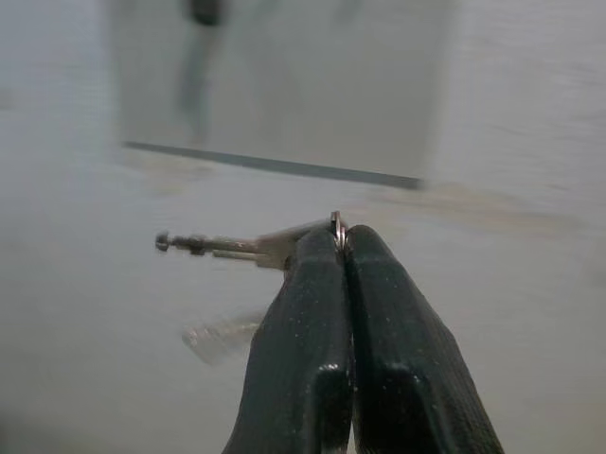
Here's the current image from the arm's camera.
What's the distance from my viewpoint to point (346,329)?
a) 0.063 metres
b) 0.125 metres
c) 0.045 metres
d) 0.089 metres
a
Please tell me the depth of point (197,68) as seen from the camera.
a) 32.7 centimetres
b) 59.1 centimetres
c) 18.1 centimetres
a
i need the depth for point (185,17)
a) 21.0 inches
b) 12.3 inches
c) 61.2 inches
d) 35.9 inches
b
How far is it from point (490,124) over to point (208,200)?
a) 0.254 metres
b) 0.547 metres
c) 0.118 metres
a
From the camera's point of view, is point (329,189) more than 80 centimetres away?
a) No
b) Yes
a
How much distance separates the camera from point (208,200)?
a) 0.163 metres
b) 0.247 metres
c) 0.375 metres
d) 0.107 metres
c
